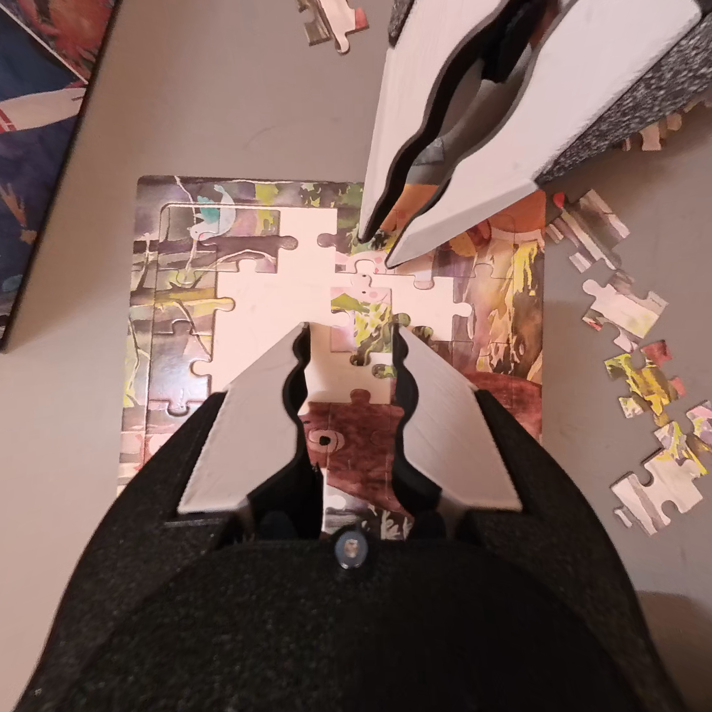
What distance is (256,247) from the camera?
159mm

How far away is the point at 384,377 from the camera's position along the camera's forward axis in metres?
0.156

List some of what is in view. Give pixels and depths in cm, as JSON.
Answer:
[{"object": "grey table", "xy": [231, 115], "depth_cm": 16.1}]

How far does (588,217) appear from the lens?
15.9cm

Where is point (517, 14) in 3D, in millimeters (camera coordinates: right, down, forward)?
(48, -101, 89)

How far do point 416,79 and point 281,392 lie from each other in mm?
110

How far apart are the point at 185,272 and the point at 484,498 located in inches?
6.62

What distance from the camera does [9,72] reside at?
0.133m

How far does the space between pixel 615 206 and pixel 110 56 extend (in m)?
0.284

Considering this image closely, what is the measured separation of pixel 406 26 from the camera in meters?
0.092

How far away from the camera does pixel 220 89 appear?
162mm

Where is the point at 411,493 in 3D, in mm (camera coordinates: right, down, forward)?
(14, 34, 73)

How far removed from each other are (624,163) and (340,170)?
0.152m

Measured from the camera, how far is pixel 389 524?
0.153 metres

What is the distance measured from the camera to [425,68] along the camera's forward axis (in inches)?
3.72
